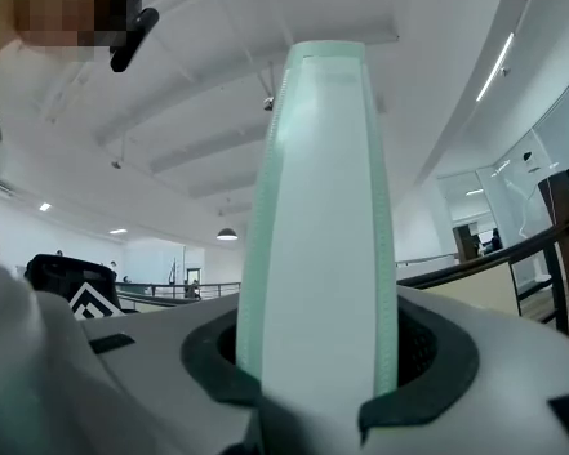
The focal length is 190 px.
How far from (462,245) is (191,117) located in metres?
4.332

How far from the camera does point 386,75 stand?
1984mm

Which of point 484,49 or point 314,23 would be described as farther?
point 314,23

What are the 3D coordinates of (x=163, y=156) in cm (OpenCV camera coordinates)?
(-279.1, -144.6, 402.6)

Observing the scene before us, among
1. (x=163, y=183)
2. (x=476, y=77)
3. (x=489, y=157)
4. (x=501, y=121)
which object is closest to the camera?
(x=476, y=77)

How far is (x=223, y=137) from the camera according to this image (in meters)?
3.613

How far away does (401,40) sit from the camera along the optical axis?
1.313 metres

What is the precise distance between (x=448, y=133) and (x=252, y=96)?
8.981 ft

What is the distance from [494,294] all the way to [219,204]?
6161 mm

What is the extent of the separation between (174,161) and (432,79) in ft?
16.071

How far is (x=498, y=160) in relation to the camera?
197.1 cm

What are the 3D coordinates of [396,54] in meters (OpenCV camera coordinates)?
(1.343, -2.188, 1.573)

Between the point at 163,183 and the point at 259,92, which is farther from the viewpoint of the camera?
the point at 163,183

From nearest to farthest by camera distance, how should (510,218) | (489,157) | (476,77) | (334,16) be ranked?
(476,77), (334,16), (510,218), (489,157)

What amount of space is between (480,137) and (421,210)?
1.901 metres

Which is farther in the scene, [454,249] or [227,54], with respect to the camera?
[454,249]

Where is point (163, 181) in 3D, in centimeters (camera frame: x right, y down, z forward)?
(-327.6, -109.3, 492.0)

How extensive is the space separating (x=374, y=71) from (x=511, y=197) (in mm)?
3227

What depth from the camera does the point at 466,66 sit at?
65.6 centimetres

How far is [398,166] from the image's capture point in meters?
2.949

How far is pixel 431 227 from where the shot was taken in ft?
8.549

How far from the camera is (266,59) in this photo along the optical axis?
1.944m

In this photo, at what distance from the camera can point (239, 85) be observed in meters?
2.376
